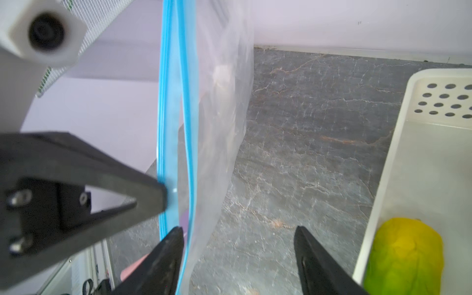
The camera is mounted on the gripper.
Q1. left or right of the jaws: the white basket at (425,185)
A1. right

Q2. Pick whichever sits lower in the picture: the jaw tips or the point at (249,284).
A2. the point at (249,284)

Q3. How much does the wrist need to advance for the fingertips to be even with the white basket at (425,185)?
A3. 10.9 cm

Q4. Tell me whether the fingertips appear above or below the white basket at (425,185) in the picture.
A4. below

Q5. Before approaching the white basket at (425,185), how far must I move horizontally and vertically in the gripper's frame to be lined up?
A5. 24.4 cm to the right, then 5.4 cm down

